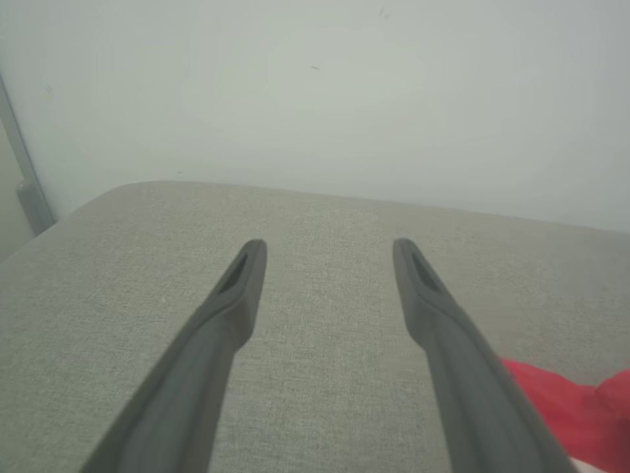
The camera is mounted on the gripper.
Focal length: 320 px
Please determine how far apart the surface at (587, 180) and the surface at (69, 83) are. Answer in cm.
~104.6cm
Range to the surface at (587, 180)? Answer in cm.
The surface at (587, 180) sits about 59.6cm away.
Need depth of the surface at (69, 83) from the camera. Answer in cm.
Estimated at 63.5cm.
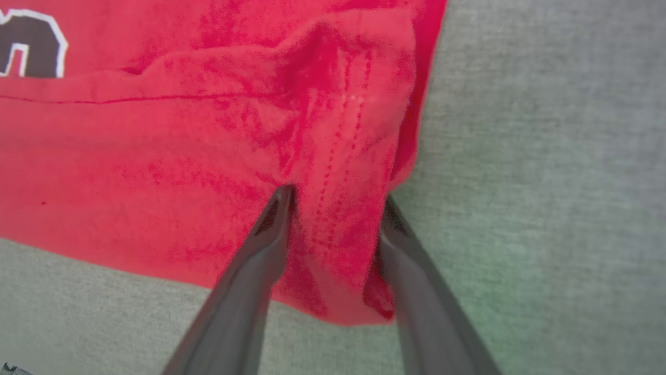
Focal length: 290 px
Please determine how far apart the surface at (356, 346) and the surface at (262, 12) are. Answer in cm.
~11.9cm
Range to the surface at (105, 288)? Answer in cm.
The surface at (105, 288) sits about 12.8cm away.
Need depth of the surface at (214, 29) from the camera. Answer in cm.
Estimated at 9.6cm.
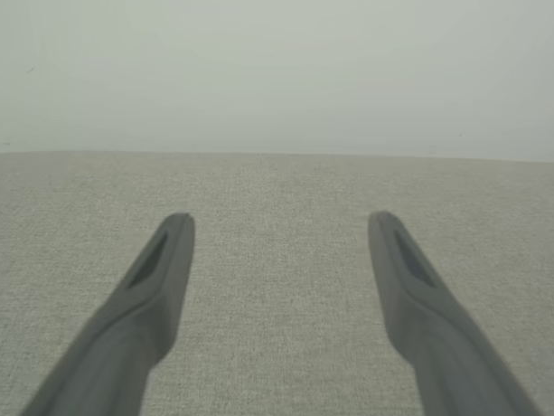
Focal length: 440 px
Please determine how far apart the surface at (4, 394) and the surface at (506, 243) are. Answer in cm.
~34.3cm
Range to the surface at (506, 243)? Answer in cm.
The surface at (506, 243) sits about 34.0cm away.
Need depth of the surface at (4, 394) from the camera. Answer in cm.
Estimated at 22.9cm.
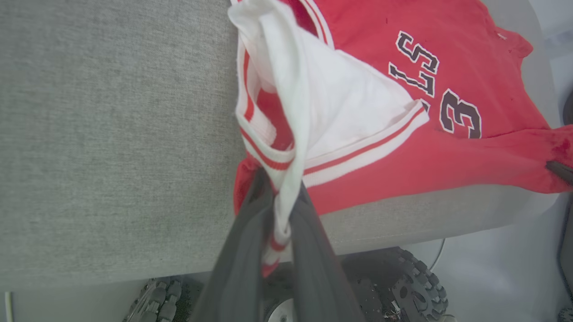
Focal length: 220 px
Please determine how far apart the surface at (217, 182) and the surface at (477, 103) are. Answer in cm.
~30.9cm
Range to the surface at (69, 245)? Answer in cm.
The surface at (69, 245) sits about 11.9cm away.
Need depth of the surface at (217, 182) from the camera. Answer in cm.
Estimated at 15.0cm.
